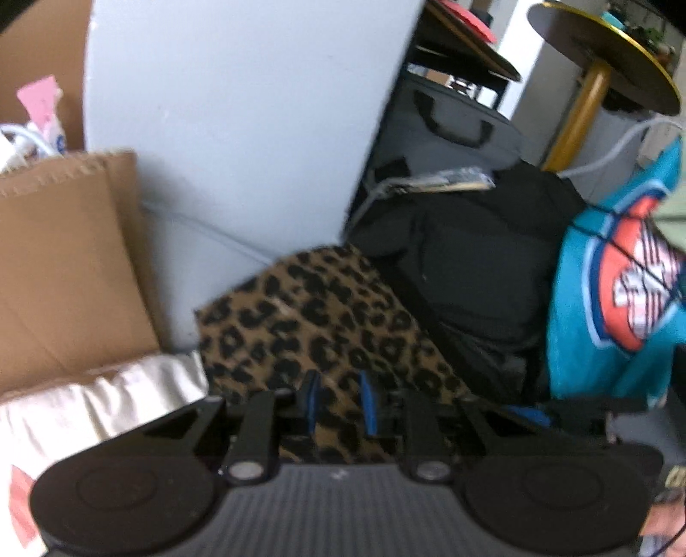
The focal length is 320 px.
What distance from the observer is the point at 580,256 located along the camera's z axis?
0.199m

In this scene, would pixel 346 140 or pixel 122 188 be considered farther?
pixel 346 140

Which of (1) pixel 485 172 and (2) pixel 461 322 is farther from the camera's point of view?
(1) pixel 485 172

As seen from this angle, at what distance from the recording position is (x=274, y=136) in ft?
0.654

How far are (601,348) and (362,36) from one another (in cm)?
32.1

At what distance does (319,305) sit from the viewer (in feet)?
0.759

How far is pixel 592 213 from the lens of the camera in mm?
209

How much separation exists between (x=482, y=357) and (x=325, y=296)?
0.620ft

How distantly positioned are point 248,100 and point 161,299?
0.173 meters

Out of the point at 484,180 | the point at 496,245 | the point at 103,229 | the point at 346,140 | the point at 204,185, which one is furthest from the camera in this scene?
the point at 484,180

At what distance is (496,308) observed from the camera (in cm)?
29.8

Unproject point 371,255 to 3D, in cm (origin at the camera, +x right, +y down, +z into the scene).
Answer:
(3.0, -4.8, 32.7)

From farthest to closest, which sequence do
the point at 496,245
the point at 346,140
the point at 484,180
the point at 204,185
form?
the point at 484,180 → the point at 496,245 → the point at 346,140 → the point at 204,185

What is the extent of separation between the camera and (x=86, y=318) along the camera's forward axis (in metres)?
0.183

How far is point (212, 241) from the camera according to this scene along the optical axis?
0.229 m

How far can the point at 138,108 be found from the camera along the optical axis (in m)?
0.129

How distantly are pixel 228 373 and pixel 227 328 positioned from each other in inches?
1.44

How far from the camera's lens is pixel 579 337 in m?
0.207

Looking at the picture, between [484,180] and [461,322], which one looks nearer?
[461,322]

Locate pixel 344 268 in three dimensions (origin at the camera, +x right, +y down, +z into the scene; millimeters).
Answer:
(1, -28, 264)

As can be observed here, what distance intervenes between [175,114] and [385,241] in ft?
0.803

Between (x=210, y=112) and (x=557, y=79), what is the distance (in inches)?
69.60

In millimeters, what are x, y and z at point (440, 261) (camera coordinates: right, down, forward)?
(107, -43, 329)
